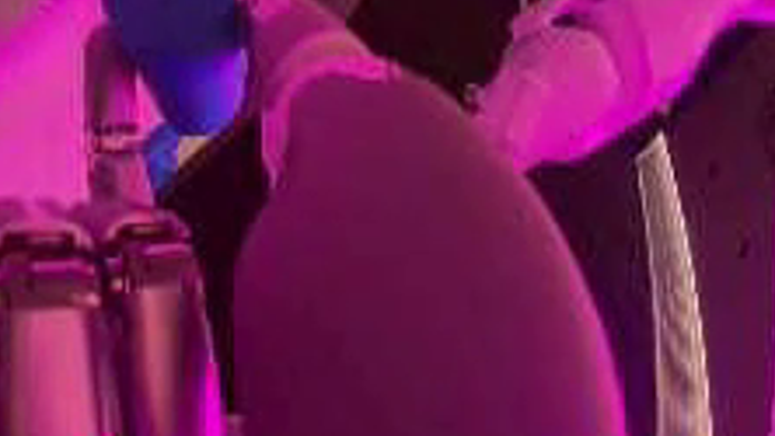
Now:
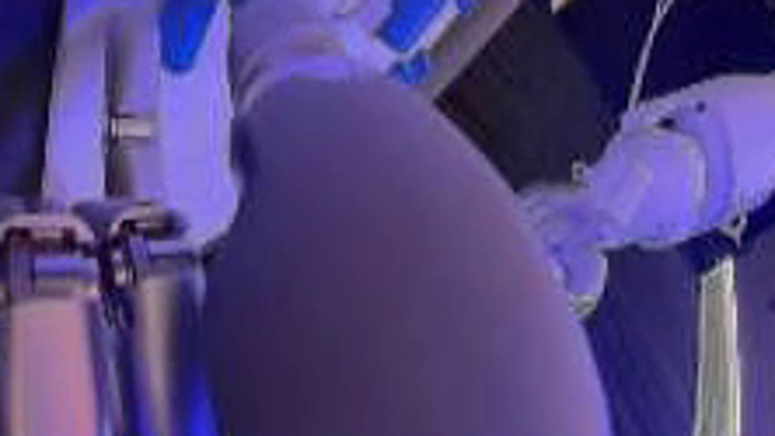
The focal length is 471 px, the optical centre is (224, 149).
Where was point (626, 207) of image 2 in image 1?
[527, 123]
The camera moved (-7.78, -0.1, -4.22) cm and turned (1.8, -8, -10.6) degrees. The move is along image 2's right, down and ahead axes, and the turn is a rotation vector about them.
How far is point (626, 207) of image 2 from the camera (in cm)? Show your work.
Match in image 1: (527, 123)
Lens distortion: too large to triangulate
Depth: about 32.3 cm
